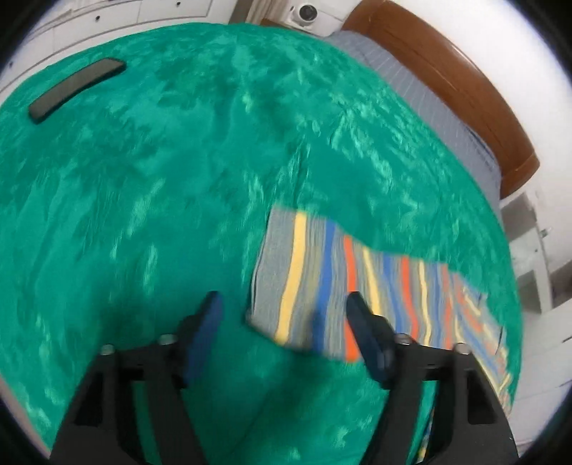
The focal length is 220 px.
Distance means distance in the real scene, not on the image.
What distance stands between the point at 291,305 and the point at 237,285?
34mm

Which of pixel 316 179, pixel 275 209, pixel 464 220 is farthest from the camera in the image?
pixel 464 220

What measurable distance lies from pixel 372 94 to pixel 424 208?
14.65 inches

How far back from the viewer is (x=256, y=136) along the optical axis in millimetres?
177

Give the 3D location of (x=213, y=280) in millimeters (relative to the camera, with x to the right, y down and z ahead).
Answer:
(-39, 24, 116)

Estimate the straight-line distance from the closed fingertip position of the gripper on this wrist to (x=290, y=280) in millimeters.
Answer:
9

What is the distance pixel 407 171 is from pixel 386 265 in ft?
0.629

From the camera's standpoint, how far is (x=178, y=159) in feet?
0.449

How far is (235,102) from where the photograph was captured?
0.189 m

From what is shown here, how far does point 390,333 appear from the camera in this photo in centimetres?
7.8

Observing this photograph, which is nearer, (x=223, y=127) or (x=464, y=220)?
(x=223, y=127)

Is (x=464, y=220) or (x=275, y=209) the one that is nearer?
(x=275, y=209)

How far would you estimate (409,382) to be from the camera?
52 mm

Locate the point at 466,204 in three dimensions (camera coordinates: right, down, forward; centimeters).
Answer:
(47.3, -8.4, 41.8)

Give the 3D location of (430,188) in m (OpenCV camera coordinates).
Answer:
(0.252, -0.083, 0.310)

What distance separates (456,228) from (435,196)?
0.071 m

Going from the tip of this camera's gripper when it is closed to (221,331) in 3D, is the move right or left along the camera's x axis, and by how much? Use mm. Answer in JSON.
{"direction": "left", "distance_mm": 33}

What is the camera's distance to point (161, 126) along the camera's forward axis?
0.142 metres

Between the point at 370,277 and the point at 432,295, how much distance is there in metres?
0.096

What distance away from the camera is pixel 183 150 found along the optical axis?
141 millimetres

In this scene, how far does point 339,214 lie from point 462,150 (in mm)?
1217

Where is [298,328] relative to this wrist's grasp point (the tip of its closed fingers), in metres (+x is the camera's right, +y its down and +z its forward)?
(0.009, 0.020, -0.008)

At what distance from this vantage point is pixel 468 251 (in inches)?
11.64

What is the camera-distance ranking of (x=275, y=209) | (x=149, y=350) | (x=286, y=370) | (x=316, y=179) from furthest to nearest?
(x=316, y=179) > (x=275, y=209) > (x=286, y=370) > (x=149, y=350)

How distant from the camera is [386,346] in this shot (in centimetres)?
7.2

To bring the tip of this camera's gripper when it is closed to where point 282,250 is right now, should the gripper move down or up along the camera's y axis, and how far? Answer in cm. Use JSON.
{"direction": "up", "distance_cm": 2.6}

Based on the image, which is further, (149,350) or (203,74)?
(203,74)
